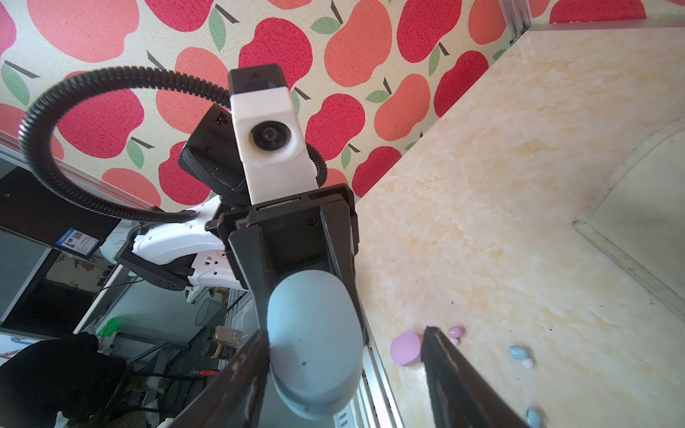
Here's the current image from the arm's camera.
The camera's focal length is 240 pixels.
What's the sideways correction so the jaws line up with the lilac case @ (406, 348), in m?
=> 0.101m right
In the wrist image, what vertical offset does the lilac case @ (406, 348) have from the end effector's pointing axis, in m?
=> 0.286m down
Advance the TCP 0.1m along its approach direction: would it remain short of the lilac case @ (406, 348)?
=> yes
